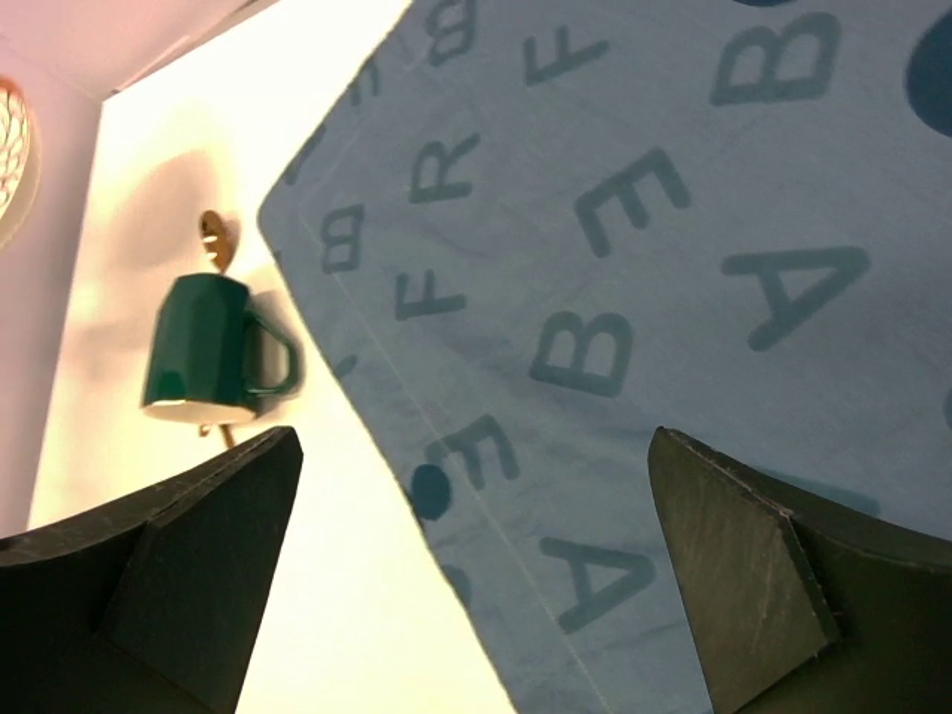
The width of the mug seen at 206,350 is 11 cm.
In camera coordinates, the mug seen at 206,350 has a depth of 44 cm.
